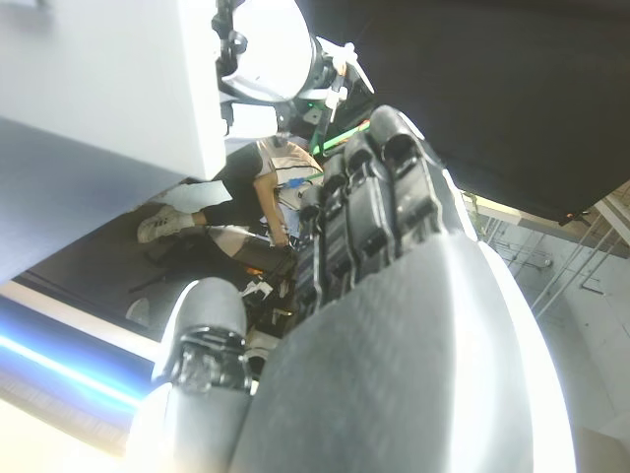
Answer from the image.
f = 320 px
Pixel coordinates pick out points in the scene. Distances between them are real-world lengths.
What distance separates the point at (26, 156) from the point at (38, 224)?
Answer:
6.2 cm
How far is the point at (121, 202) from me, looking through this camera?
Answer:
34.2 cm
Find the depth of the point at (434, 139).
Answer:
79.8 cm
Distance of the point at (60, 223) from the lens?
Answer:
29.2 cm
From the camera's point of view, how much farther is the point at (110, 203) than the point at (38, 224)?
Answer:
5.6 cm
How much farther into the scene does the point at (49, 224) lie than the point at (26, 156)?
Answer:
4.3 cm
